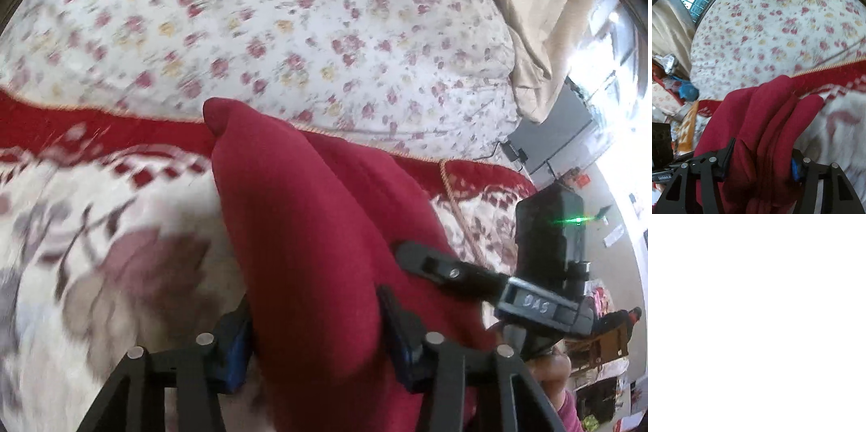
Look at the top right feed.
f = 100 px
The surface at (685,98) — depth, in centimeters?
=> 92.2 centimeters
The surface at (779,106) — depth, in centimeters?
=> 10.6 centimeters
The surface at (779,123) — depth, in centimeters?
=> 9.9 centimeters
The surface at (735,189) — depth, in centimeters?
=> 7.0 centimeters
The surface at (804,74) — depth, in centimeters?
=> 28.8 centimeters
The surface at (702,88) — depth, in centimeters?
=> 76.0 centimeters
